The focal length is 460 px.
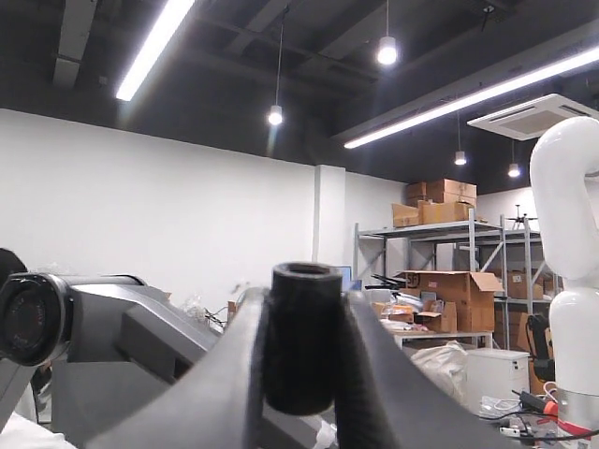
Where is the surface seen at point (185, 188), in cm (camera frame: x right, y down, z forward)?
(-101.6, -12.4, 397.7)

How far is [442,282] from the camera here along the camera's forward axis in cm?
355.2

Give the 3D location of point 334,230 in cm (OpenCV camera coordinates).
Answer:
(33.1, 28.8, 469.6)

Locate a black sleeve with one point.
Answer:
(300, 347)

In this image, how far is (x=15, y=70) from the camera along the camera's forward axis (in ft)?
11.573

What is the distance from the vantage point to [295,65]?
425.6cm

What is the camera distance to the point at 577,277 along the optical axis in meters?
0.743

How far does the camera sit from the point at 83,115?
370.6 centimetres

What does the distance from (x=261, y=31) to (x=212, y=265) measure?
1989 millimetres

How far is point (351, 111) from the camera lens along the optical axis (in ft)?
15.551

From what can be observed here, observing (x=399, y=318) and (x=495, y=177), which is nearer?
(x=399, y=318)

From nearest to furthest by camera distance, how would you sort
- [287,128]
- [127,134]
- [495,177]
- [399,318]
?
[399,318] < [127,134] < [287,128] < [495,177]

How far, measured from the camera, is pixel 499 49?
346.7 cm

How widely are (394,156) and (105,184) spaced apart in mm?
3188

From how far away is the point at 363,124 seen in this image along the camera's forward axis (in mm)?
4569

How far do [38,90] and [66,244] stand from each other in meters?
1.239

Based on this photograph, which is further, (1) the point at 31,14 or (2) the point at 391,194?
(2) the point at 391,194

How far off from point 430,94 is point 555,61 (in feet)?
3.568
